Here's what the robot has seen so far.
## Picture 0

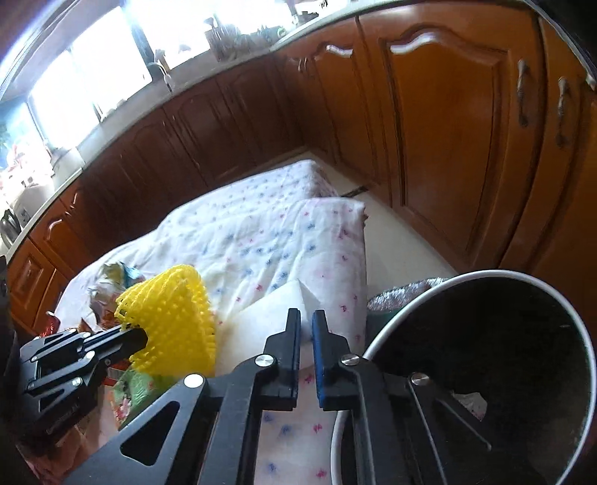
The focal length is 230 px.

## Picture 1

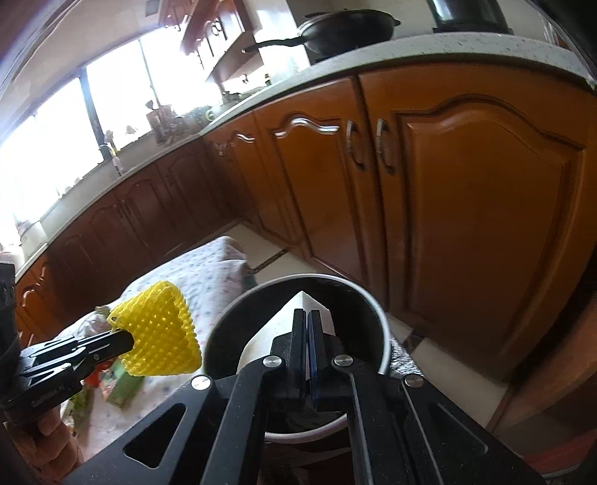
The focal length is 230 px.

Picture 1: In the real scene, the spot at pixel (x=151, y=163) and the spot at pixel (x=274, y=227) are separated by 976 millimetres, point to point.
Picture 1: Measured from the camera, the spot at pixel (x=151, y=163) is 1179 millimetres away.
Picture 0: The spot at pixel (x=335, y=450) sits 80 millimetres from the camera.
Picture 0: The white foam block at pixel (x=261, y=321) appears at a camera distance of 150 millimetres.
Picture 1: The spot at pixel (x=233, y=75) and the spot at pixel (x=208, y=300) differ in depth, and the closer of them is the spot at pixel (x=208, y=300).
